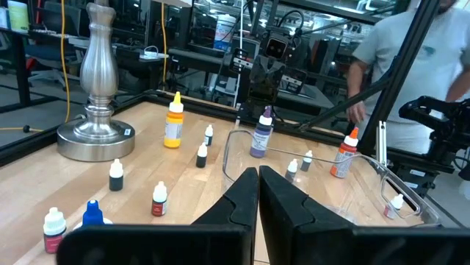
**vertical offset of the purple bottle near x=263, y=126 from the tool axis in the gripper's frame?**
Down: 10.8 cm

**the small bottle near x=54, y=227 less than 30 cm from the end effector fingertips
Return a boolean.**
True

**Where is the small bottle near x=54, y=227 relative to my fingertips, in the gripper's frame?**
Left: 19.7 cm; down: 11.5 cm; forward: 9.8 cm

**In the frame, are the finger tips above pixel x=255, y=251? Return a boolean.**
True

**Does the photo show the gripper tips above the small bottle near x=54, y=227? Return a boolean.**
True

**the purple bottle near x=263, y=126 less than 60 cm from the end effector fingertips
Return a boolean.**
True

